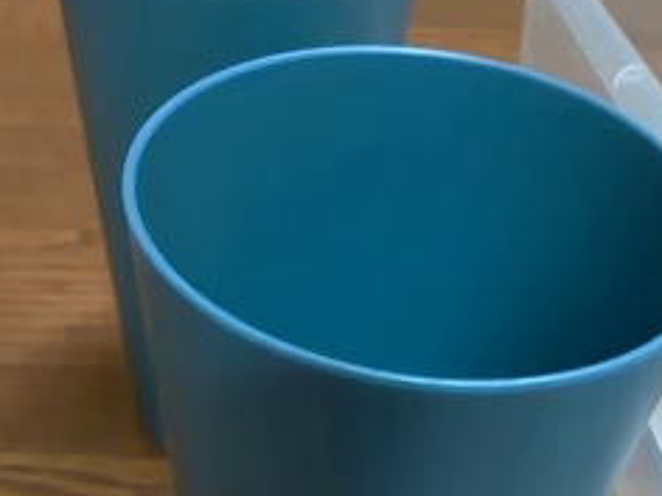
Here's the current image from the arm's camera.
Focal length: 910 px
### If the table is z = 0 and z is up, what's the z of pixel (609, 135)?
approx. 6 inches

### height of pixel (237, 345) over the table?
approx. 6 inches

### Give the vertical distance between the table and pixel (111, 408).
approx. 0 inches

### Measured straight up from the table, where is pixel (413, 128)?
approx. 6 inches

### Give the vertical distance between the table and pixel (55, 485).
approx. 0 inches

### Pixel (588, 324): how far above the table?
approx. 5 inches

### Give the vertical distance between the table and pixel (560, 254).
approx. 5 inches

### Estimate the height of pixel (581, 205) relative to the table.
approx. 6 inches

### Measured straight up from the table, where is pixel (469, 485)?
approx. 6 inches

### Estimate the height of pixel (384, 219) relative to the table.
approx. 5 inches

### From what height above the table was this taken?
approx. 9 inches

